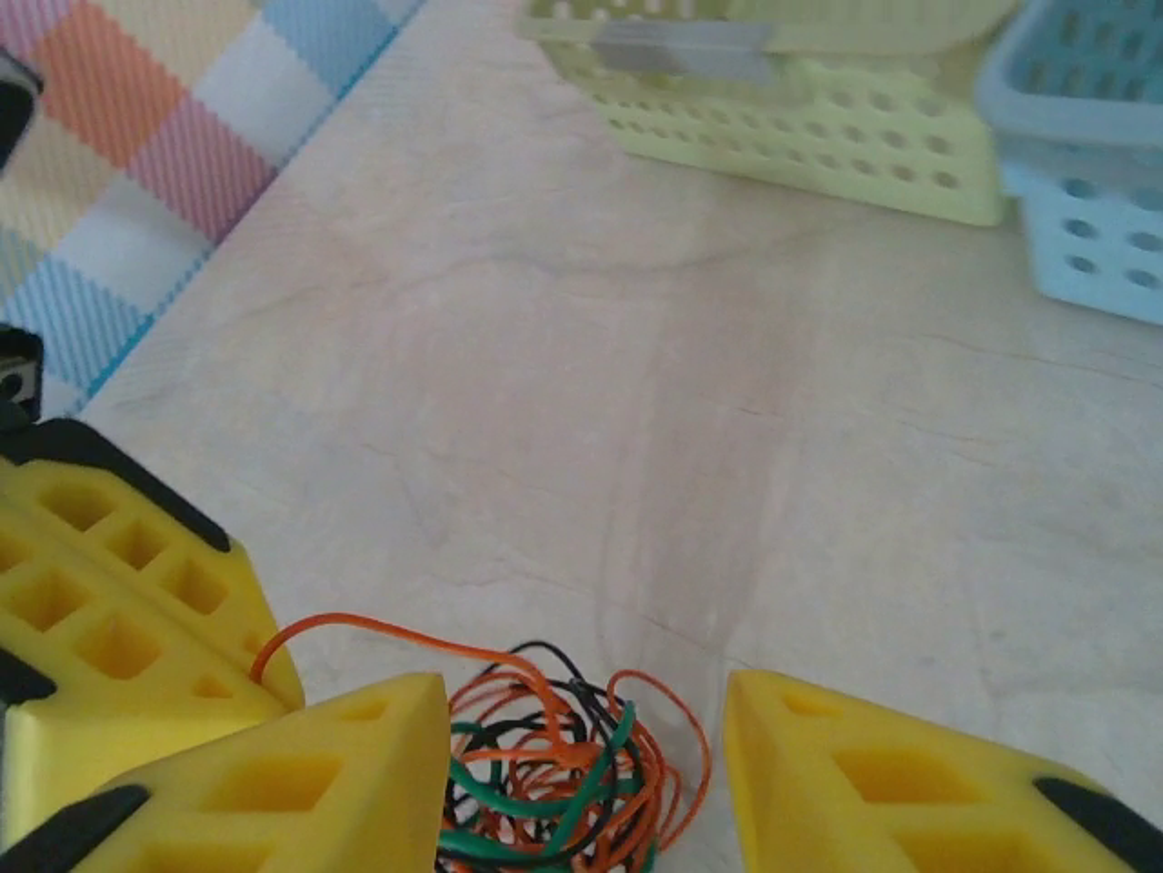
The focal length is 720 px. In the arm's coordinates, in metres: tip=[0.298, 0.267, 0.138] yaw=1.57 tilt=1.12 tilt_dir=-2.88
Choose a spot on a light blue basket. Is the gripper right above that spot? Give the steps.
Light blue basket: pixel (1073, 80)
Going straight down, the gripper lands at: (813, 810)
Error right in the picture ≈ 0.111 m
Error up in the picture ≈ 0.157 m
Picture right, in the arm's axes = (cos(yaw), sin(yaw)) = (cos(1.57), sin(1.57)) = (0.001, 1.000)
Picture up, in the arm's axes = (-sin(yaw), cos(yaw)) = (-1.000, 0.001)
Move = error right · picture right + error up · picture up = 0.111 · (0.001, 1.000) + 0.157 · (-1.000, 0.001) = (-0.157, 0.111) m
Goal = tip + move = (0.298, 0.267) + (-0.157, 0.111) = (0.141, 0.378) m
Distance to move = √((-0.157)² + 0.111²) = 0.192 m
Lined up (within 0.02 m)? 0.192 ≥ 0.02, so no
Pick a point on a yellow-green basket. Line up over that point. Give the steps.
Yellow-green basket: pixel (849, 100)
Going straight down, the gripper lands at: (813, 810)
Error right in the picture ≈ 0.061 m
Error up in the picture ≈ 0.183 m
Picture right, in the arm's axes = (cos(yaw), sin(yaw)) = (cos(1.57), sin(1.57)) = (0.001, 1.000)
Picture up, in the arm's axes = (-sin(yaw), cos(yaw)) = (-1.000, 0.001)
Move = error right · picture right + error up · picture up = 0.061 · (0.001, 1.000) + 0.183 · (-1.000, 0.001) = (-0.183, 0.061) m
Goal = tip + move = (0.298, 0.267) + (-0.183, 0.061) = (0.115, 0.328) m
Distance to move = √((-0.183)² + 0.061²) = 0.193 m
Lined up already (within 0.02 m)? 0.193 ≥ 0.02, so no
